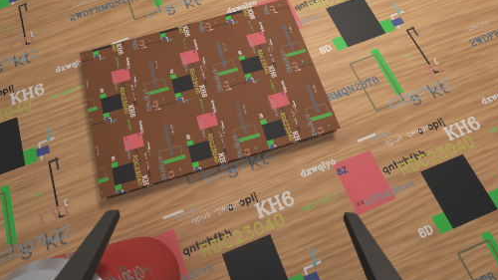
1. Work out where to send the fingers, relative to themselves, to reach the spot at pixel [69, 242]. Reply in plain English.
Your fingertips get to the spot at pixel [69, 242] if you move the hand 0.144 meters left, 0.111 meters down and 0.070 meters forward.
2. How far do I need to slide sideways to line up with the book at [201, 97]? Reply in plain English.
To be in line with the book at [201, 97], the fingertips should slide 0.032 meters left.
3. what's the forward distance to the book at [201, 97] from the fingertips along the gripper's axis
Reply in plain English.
The forward distance from the fingertips along the gripper's axis to the book at [201, 97] is 0.156 meters.
